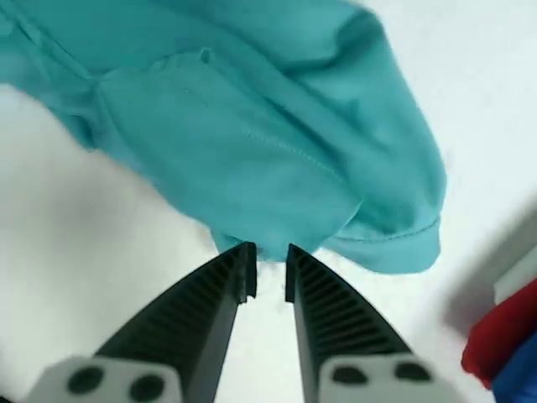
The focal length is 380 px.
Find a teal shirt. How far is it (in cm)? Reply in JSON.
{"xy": [252, 127], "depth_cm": 20.7}
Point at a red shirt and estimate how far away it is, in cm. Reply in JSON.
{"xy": [496, 336], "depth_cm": 21.7}
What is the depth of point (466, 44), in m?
0.206
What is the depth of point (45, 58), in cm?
20.3
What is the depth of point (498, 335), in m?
0.217
